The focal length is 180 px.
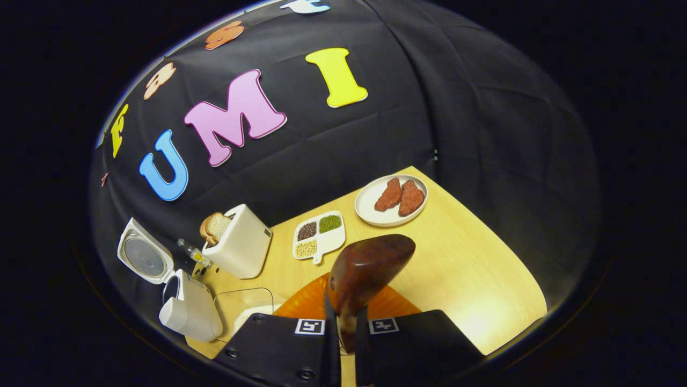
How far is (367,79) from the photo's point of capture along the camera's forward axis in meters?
0.493

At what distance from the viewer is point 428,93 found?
0.527 metres

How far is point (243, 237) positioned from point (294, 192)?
29.7cm

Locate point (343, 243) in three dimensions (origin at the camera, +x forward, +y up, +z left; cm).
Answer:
(39.8, -12.3, 0.0)

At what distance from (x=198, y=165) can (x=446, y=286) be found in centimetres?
85.8

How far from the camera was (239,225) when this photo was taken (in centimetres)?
42.4

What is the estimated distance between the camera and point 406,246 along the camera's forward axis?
2.68 inches

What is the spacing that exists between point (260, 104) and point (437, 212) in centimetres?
65.2

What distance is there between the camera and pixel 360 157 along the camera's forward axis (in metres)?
0.653

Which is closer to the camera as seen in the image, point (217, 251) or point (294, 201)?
point (217, 251)

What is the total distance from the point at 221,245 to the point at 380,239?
17.17 inches

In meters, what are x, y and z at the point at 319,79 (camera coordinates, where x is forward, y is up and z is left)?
(0.460, 0.464, 0.084)

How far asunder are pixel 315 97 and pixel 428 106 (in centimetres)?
47.8

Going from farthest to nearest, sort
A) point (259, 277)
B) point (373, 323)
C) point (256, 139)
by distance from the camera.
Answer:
point (256, 139), point (259, 277), point (373, 323)

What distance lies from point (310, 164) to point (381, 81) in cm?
46.3

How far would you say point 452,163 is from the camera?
2.185ft

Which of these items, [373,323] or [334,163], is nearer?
[373,323]

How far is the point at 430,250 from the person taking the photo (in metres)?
0.294

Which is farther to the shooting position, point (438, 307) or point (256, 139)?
point (256, 139)

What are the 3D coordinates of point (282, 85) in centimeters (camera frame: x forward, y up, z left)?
(44.1, 43.1, 20.9)

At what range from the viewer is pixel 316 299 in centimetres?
8.9

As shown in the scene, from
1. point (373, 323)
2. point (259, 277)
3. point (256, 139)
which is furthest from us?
point (256, 139)

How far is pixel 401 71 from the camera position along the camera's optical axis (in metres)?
0.488
